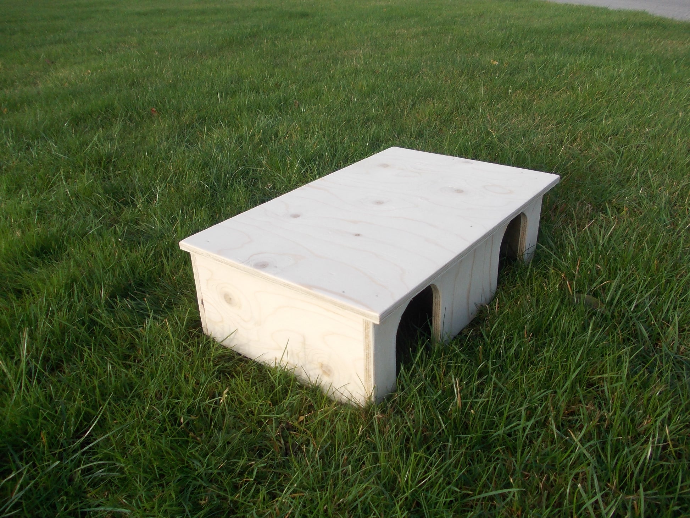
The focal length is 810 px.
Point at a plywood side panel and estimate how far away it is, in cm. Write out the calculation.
Position in the image: (285, 328)
Edges: (196, 280), (394, 367)
Size in the image = sqrt((394 - 196)^2 + (367 - 280)^2) = 216 px
True size: about 31.5 cm
Depth = focal length * true size / size in the image = 810 * 31.5 / 216 = 118.1 cm
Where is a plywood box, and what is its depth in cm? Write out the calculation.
Position in the image: (362, 263)
Edges: (202, 321), (558, 177)
Size in the image = sqrt((558 - 202)^2 + (321 - 177)^2) = 384 px
True size: about 58.0 cm
Depth = focal length * true size / size in the image = 810 * 58.0 / 384 = 122.3 cm
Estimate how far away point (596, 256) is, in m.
1.410
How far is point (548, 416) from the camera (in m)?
1.100
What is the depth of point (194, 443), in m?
1.091
